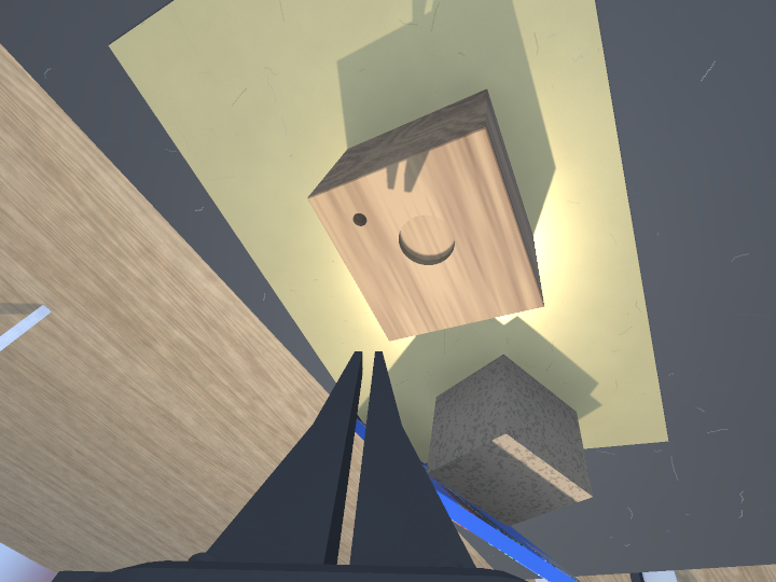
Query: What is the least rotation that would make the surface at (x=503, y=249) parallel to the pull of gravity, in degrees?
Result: 90
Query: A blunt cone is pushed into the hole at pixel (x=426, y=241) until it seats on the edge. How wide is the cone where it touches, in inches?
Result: 1.0
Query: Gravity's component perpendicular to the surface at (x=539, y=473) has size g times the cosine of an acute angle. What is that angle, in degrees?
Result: 0
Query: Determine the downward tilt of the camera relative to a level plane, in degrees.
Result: 53
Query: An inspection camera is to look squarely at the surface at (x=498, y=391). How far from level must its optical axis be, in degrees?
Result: 0
